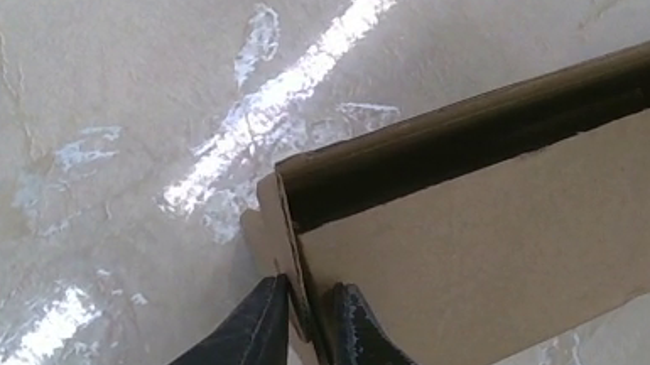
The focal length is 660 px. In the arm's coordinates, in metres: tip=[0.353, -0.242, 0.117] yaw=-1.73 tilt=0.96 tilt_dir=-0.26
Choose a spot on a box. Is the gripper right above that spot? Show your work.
Box: pixel (498, 218)
Spot straight below the gripper: (308, 294)
Offset right in the picture ≈ 0.048 m
Offset up in the picture ≈ 0.019 m
Picture right, in the arm's axes = (cos(yaw), sin(yaw)) = (cos(-1.73), sin(-1.73)) = (-0.159, -0.987)
Picture up, in the arm's axes = (-sin(yaw), cos(yaw)) = (0.987, -0.159)
Move = offset right · picture right + offset up · picture up = 0.048 · (-0.159, -0.987) + 0.019 · (0.987, -0.159) = (0.011, -0.050) m
New position = tip + move = (0.353, -0.242) + (0.011, -0.050) = (0.364, -0.292) m
Length of the move = √(0.011² + (-0.050)²) = 0.051 m
Lined up (within 0.02 m)? 0.051 ≥ 0.02, so no
